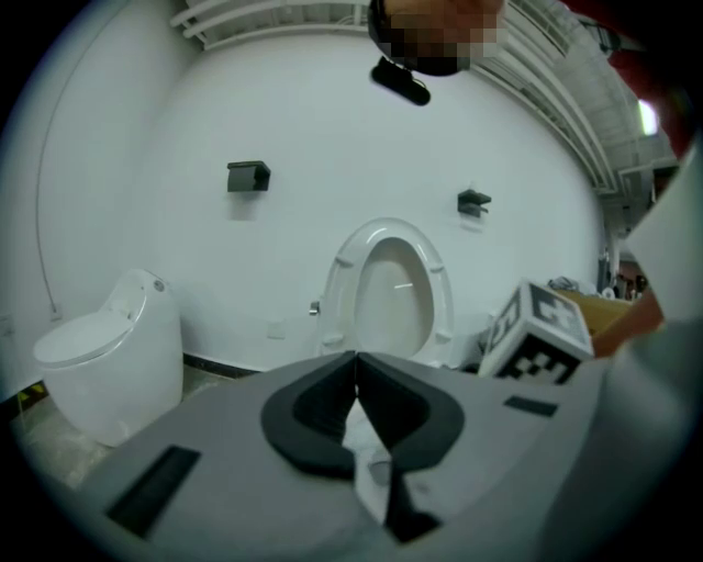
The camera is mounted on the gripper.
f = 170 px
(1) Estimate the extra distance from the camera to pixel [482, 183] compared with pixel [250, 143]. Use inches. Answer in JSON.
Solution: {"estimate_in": 5.1}
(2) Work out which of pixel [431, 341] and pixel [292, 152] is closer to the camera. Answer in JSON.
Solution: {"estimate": "pixel [431, 341]"}
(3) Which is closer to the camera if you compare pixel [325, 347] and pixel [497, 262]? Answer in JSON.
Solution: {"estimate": "pixel [325, 347]"}
